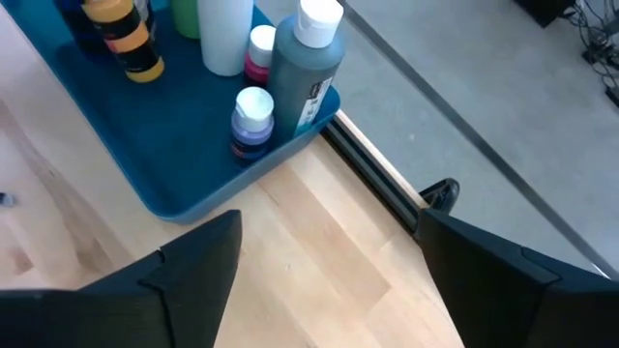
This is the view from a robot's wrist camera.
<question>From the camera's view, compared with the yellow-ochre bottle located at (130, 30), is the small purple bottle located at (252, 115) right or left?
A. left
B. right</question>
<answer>B</answer>
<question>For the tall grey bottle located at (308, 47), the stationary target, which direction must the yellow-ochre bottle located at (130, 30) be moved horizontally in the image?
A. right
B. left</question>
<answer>A</answer>
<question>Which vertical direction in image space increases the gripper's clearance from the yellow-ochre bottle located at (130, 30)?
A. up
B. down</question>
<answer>B</answer>
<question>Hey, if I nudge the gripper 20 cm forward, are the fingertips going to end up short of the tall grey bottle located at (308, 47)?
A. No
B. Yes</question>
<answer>A</answer>
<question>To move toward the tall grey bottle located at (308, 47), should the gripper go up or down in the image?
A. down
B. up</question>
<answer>B</answer>
